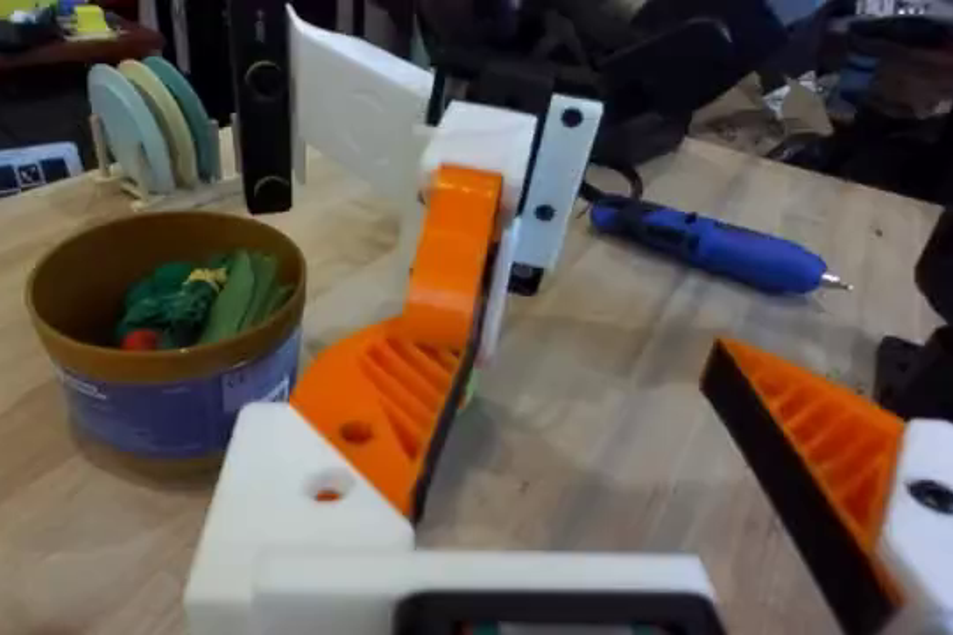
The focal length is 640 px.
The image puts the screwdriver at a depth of twenty-two inches.
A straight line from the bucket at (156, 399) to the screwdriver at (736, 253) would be nineteen inches long.
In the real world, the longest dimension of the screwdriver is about nine inches.
